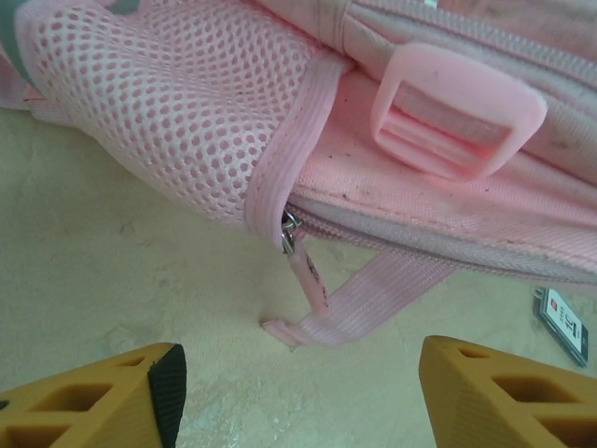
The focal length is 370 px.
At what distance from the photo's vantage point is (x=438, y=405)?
0.272 feet

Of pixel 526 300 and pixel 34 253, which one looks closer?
pixel 34 253

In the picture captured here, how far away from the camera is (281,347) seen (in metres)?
0.219

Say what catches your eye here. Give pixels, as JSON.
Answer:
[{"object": "loose strap", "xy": [373, 299]}]

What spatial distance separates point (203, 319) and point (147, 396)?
125 mm

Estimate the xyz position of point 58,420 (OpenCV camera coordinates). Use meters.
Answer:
(-0.039, 0.032, 0.059)

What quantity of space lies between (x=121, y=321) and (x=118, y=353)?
1.5 cm

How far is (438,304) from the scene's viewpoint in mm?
316

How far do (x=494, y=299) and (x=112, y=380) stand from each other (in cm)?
38.5

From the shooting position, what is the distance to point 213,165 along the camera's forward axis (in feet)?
0.308

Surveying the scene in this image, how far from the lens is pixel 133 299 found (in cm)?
18.2

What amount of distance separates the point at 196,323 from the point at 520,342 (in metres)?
0.337

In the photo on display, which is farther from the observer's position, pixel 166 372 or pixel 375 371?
pixel 375 371

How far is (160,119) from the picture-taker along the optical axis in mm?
94

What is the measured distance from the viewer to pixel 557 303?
41.8 centimetres

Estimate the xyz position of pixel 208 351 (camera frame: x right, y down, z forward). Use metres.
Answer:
(-0.046, 0.068, 0.194)

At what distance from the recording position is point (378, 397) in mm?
245

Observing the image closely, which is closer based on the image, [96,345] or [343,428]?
[96,345]
